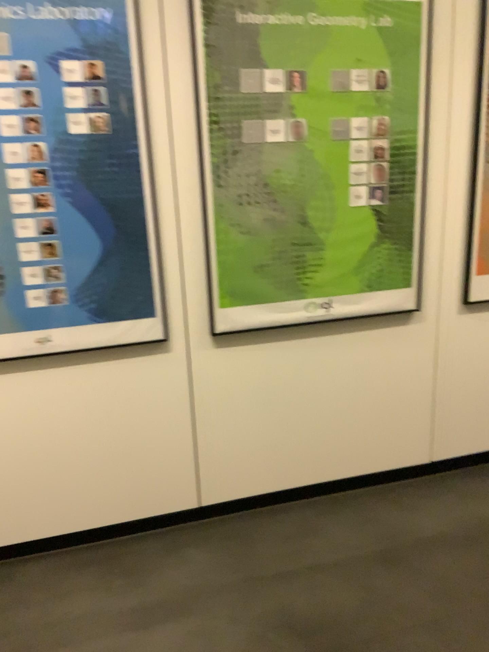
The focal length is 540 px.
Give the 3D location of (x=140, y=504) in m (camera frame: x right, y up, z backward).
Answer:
(-0.43, -0.78, -2.28)

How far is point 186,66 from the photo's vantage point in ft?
6.21

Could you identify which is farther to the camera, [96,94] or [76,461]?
[76,461]

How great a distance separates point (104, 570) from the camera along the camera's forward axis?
6.86 feet

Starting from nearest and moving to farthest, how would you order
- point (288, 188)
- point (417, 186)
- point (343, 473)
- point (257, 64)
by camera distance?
point (257, 64) → point (288, 188) → point (417, 186) → point (343, 473)

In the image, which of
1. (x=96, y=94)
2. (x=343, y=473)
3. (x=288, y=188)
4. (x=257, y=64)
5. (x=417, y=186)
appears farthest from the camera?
(x=343, y=473)

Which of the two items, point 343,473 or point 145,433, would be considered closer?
point 145,433

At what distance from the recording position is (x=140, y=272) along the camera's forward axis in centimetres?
202

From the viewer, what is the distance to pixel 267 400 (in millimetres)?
2318

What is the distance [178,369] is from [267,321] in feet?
1.33

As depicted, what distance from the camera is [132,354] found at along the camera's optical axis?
2105mm

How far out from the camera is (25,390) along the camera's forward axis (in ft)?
6.66

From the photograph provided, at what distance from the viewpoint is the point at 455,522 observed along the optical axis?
2287mm

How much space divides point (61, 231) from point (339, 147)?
1081mm

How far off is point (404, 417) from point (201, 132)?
5.11ft

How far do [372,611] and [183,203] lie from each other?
5.15ft

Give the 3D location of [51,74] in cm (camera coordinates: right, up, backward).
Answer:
(-63, 80, -177)

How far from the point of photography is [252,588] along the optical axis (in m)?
1.97

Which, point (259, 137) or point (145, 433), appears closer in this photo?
point (259, 137)

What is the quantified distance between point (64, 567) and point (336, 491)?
121cm

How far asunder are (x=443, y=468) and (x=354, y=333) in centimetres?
90

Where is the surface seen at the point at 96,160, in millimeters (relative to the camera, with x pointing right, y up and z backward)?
(-504, 545, -1874)

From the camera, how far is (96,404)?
212 cm
